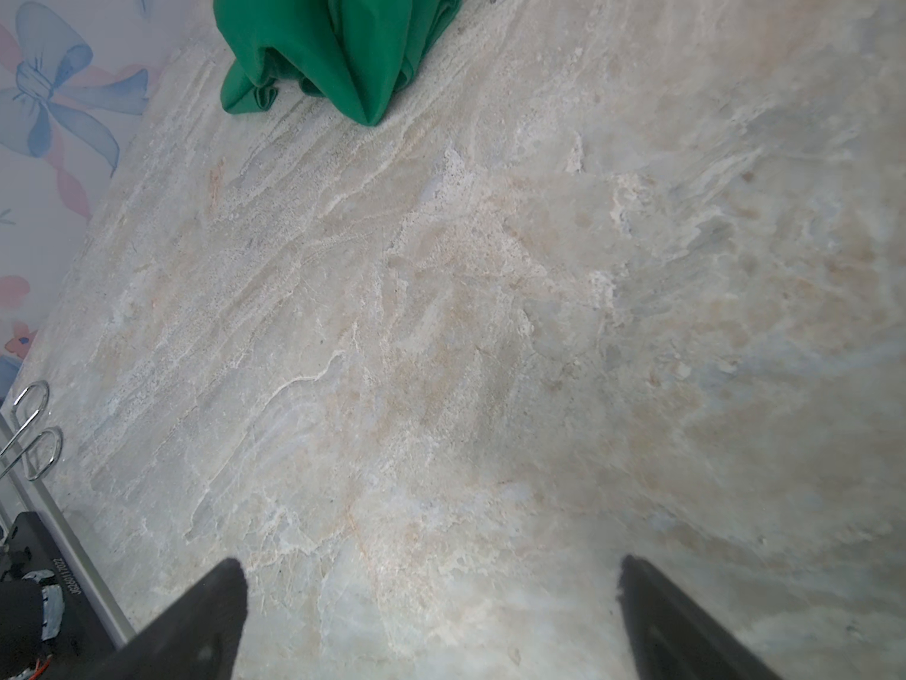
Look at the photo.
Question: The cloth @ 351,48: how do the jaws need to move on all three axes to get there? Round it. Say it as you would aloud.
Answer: Left: two inches / up: five inches / forward: eleven inches.

